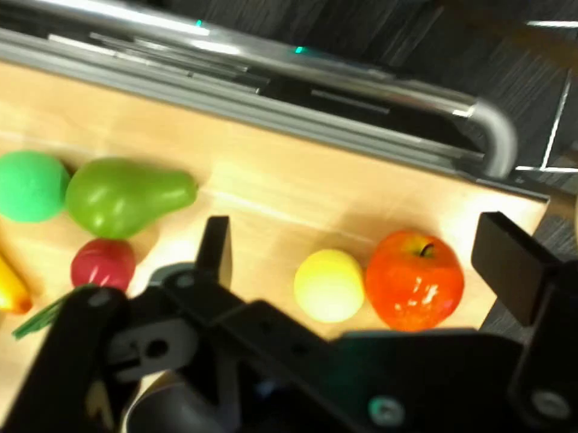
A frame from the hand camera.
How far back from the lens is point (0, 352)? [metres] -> The camera sees point (0, 352) at a depth of 0.490 m.
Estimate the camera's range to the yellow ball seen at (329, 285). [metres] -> Seen from the camera, the yellow ball seen at (329, 285) lies at a depth of 0.354 m.
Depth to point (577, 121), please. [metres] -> The z-distance from the camera to point (577, 121) is 0.962 m.
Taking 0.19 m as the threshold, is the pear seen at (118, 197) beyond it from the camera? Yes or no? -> yes
